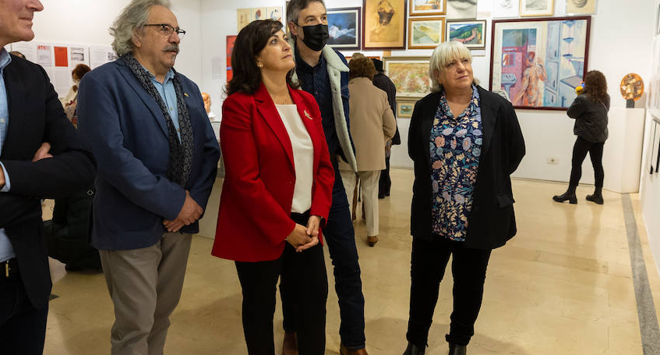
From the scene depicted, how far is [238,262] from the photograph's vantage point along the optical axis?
2.34 metres

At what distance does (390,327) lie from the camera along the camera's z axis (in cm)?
351

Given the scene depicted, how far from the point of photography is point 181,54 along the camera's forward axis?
11178mm

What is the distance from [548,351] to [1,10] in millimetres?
3110

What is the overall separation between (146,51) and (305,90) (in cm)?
86

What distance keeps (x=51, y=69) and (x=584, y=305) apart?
8.37m

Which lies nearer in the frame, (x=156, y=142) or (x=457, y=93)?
(x=156, y=142)

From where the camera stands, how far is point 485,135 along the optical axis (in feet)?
8.44

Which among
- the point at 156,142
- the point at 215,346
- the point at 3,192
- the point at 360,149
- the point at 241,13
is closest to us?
the point at 3,192

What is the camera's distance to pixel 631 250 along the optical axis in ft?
16.7

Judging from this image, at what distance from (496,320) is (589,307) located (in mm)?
729

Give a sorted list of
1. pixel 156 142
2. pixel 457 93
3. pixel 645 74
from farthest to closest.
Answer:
pixel 645 74, pixel 457 93, pixel 156 142

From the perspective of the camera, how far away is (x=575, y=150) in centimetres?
706

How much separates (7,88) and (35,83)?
0.10m

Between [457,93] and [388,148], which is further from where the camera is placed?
[388,148]

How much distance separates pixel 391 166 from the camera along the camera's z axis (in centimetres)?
996

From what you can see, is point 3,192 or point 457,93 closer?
point 3,192

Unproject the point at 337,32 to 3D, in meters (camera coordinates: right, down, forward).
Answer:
(0.15, -2.66, 10.16)

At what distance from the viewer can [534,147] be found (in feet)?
28.4

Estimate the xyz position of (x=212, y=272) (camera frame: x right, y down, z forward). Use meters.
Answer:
(-0.97, 0.78, 4.52)

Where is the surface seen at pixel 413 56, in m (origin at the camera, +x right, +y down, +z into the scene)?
(1.45, -2.08, 9.53)

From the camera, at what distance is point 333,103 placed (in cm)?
281

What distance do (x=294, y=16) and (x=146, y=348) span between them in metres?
1.67
